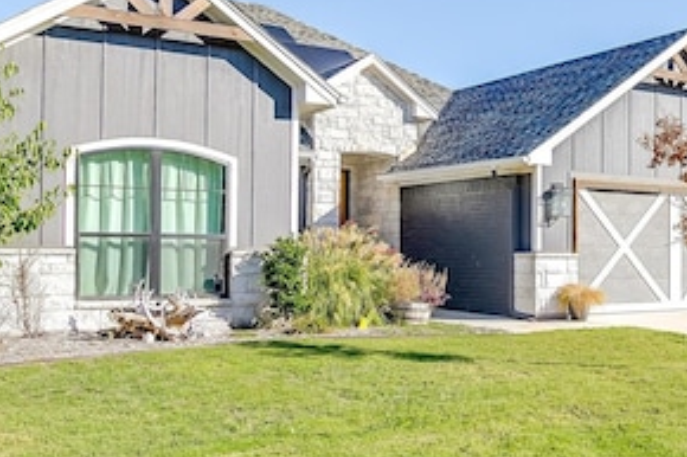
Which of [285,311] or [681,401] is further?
[285,311]

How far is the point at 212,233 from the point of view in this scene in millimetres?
13067

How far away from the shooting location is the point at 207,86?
511 inches

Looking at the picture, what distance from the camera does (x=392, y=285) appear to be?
13606 millimetres

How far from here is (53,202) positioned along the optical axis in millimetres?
11533

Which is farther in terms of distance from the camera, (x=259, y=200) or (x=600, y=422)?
(x=259, y=200)

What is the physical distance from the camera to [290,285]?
12819 millimetres

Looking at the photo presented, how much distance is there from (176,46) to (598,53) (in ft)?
29.1

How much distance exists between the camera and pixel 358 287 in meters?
13.2

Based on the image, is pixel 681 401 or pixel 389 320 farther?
pixel 389 320

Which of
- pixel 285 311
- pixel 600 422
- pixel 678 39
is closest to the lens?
pixel 600 422

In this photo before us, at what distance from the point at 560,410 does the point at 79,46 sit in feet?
28.2

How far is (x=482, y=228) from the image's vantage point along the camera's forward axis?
15703 mm

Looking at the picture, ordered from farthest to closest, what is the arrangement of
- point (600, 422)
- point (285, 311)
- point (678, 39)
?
point (678, 39) → point (285, 311) → point (600, 422)

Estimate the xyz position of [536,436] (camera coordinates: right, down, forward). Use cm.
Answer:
(139, 150, 608)

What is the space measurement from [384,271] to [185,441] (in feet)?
25.0

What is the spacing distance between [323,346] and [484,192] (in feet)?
19.9

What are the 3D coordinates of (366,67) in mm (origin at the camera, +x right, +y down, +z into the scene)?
(487, -3272, 17496)

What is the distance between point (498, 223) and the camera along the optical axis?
15283 mm

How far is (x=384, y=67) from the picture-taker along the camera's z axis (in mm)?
17576

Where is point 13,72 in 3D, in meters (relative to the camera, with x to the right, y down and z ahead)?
(-3.81, -1.85, 10.77)

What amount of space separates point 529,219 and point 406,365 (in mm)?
6181

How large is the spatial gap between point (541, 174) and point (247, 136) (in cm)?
497
